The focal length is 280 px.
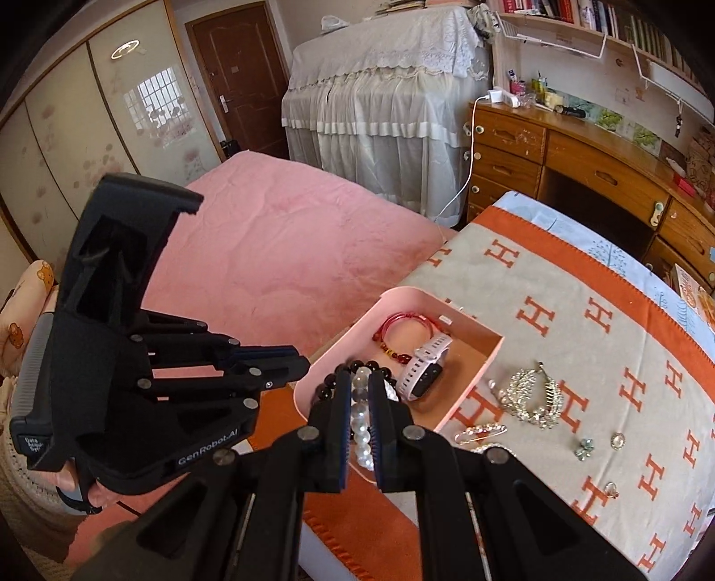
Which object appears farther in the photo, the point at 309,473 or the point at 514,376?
the point at 514,376

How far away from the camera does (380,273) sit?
1.839 ft

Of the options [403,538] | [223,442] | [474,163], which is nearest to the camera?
[223,442]

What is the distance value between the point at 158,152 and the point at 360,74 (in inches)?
68.24

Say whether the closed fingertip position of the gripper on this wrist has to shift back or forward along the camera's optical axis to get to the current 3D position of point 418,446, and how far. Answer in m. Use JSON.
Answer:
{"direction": "back", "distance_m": 0.057}

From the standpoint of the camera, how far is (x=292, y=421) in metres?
0.270

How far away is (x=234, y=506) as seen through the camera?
0.176 feet

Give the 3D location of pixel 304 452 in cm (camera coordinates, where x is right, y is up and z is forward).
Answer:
(-1.6, -4.3, 7.3)

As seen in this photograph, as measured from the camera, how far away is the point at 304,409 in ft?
0.818

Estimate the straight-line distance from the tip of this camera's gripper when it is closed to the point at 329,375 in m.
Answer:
0.161

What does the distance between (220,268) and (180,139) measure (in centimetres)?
192.8

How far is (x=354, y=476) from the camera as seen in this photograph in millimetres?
225

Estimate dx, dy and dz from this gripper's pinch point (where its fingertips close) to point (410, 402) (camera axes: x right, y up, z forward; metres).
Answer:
(0.051, -0.058, 0.131)

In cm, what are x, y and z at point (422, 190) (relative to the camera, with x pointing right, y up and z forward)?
(30.1, 56.1, 119.0)

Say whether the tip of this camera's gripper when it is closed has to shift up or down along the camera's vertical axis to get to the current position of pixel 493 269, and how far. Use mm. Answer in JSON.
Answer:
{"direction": "up", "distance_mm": 91}

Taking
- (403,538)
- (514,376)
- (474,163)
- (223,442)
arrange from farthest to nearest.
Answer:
(474,163) → (514,376) → (403,538) → (223,442)

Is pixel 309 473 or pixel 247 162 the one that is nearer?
pixel 309 473

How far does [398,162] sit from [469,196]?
390 mm

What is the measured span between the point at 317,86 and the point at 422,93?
0.893 metres

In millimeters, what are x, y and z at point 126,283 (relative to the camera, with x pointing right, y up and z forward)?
(-64, 7, 55)

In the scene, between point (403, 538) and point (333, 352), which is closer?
point (403, 538)

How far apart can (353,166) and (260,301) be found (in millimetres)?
1207

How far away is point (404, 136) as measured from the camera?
1.057 m

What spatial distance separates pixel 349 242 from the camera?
64.3cm

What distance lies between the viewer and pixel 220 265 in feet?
2.318

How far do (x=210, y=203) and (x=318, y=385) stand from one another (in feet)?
3.747

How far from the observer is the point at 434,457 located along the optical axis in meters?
0.066
